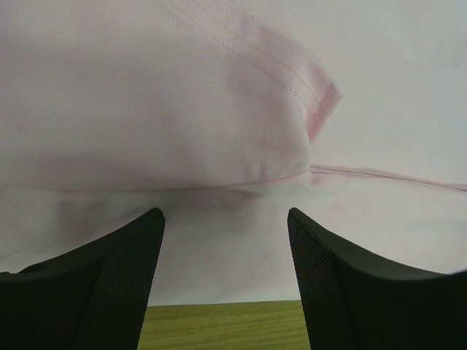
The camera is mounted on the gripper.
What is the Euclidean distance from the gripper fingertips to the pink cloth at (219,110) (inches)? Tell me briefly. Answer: 2.1 inches from the fingertips.
